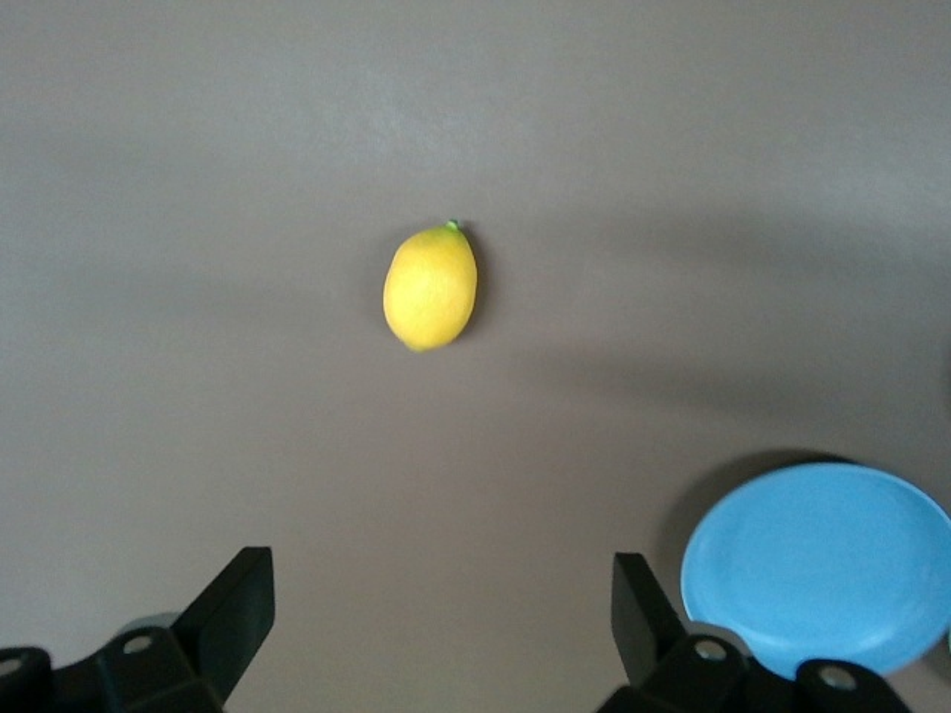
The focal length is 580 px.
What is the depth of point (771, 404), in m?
0.42
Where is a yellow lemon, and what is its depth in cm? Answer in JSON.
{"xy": [430, 287], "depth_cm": 37.7}
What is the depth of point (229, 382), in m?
0.49
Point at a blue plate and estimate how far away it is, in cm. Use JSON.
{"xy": [820, 565], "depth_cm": 44.4}
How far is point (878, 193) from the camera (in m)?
0.37
